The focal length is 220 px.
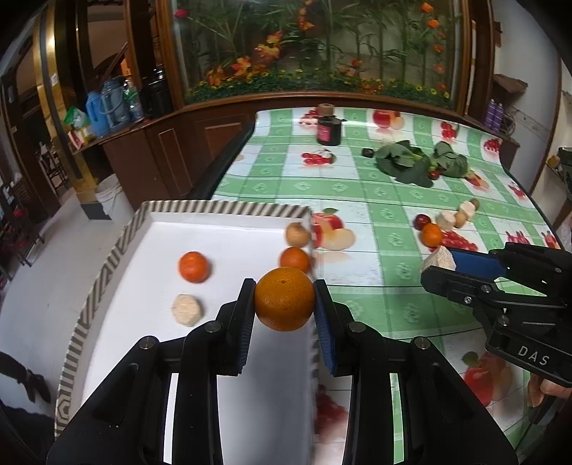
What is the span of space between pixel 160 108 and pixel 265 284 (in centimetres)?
137.8

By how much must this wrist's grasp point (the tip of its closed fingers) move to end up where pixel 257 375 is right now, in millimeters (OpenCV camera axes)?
(-21, 82, 23)

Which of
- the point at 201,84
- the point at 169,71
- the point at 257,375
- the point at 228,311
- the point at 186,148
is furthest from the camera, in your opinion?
the point at 186,148

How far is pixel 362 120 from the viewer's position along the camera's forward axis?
492 mm

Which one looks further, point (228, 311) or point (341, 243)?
point (341, 243)

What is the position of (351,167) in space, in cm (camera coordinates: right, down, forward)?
(12.6, -12.3, 38.2)

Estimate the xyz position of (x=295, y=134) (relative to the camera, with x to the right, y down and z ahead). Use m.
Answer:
(0.031, -0.247, 0.510)

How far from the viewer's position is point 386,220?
27.9 cm

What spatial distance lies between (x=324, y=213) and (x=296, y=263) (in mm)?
115

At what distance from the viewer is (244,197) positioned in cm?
33.1

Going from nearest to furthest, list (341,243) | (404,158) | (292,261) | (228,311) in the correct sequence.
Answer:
1. (228,311)
2. (292,261)
3. (341,243)
4. (404,158)

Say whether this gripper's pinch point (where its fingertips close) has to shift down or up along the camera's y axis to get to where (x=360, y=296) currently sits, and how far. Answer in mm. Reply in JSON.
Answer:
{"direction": "down", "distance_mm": 29}

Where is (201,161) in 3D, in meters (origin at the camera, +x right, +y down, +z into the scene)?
(-0.543, -0.478, 1.333)

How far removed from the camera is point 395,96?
3.257 ft

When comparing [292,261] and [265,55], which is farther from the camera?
[265,55]

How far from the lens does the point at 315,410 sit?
0.110 metres

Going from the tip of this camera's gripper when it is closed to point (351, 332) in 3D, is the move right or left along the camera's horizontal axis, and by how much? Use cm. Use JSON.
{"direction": "right", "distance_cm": 2.7}

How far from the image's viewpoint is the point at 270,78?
1014mm

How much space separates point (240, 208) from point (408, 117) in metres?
0.513

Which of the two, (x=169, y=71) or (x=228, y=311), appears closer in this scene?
(x=228, y=311)

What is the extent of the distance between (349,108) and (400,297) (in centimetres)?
48.5

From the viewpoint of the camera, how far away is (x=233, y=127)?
3.833 ft

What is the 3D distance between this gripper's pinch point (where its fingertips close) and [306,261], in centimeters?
8.2

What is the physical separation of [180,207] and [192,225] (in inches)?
1.18

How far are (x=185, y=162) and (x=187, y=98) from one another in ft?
1.402

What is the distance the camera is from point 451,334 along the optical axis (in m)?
0.160

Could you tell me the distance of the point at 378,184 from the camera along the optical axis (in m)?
0.339
